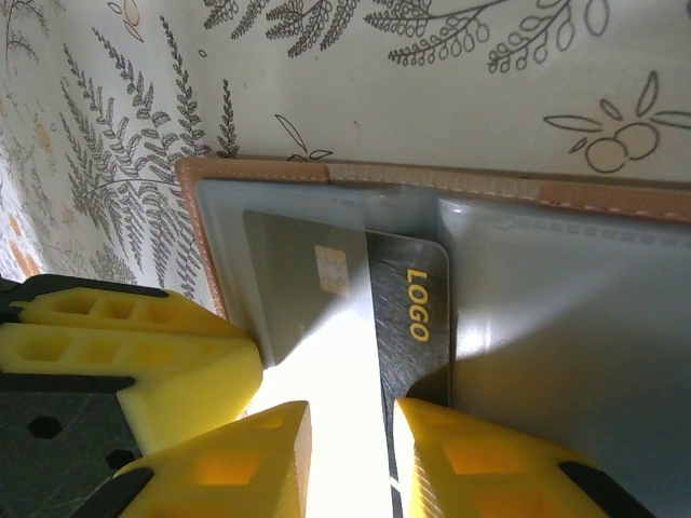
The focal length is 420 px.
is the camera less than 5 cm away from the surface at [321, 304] No.
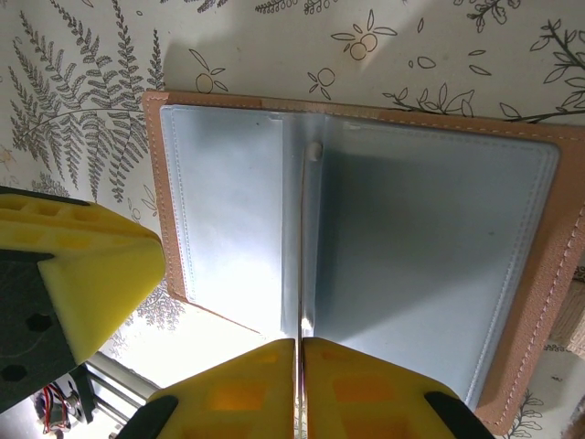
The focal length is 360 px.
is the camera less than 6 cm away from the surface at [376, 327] No.
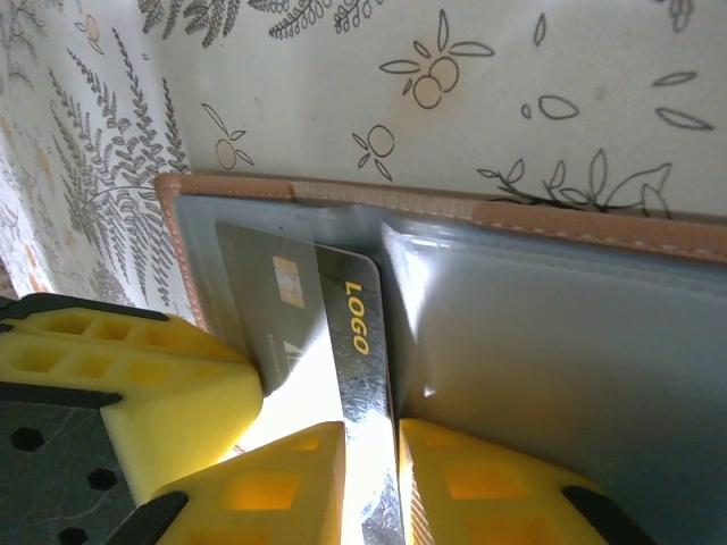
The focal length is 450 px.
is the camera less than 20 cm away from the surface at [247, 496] Yes.
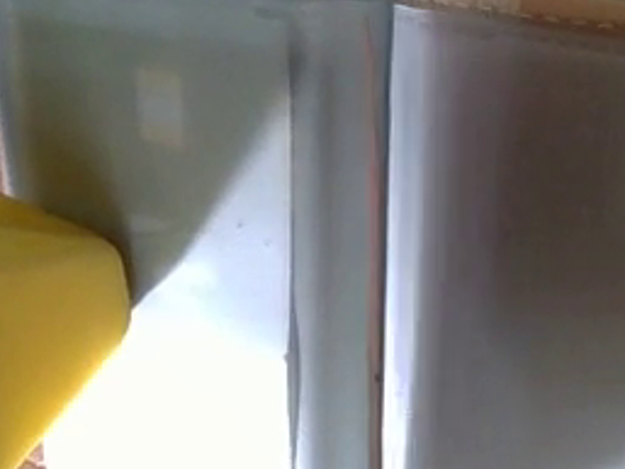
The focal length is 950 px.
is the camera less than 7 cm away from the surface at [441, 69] No.
